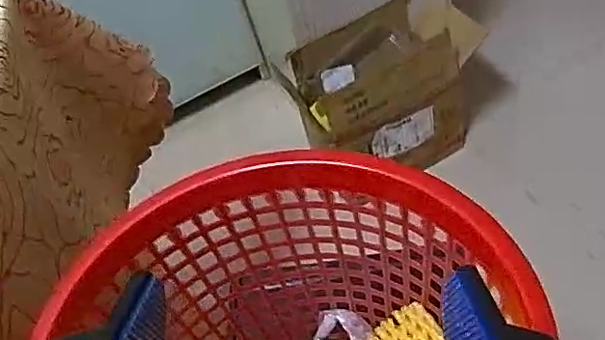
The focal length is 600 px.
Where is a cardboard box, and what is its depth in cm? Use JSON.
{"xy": [376, 88], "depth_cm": 95.5}
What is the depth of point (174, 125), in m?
1.349
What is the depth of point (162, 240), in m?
0.264
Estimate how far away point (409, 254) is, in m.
0.258
